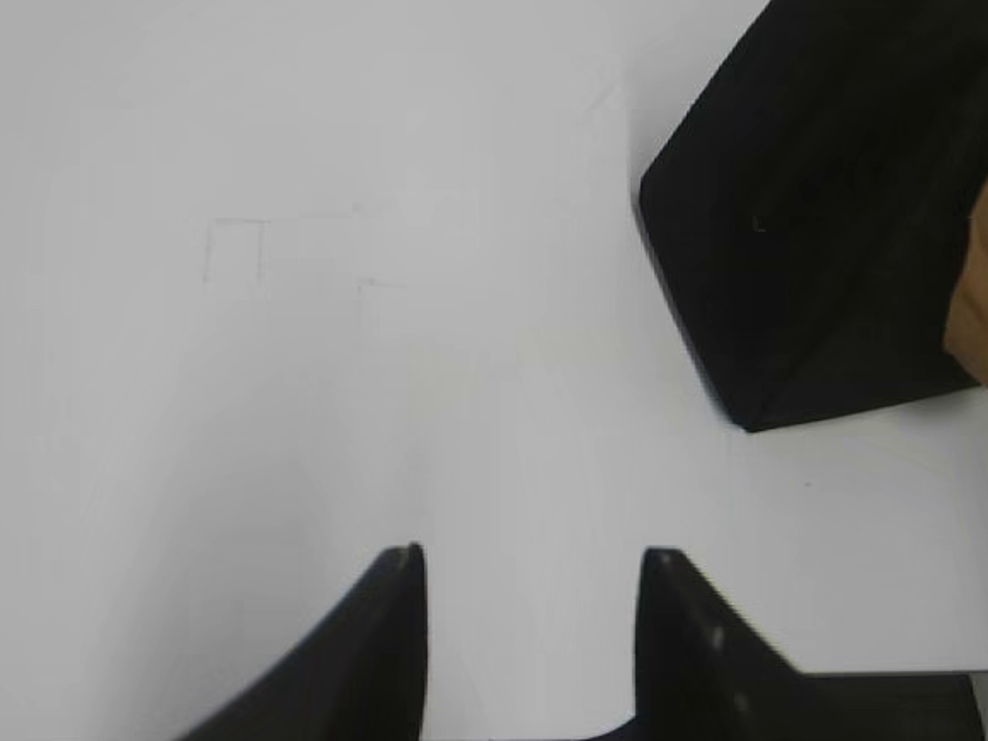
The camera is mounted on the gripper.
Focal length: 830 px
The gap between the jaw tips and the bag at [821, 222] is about 26.1 centimetres.
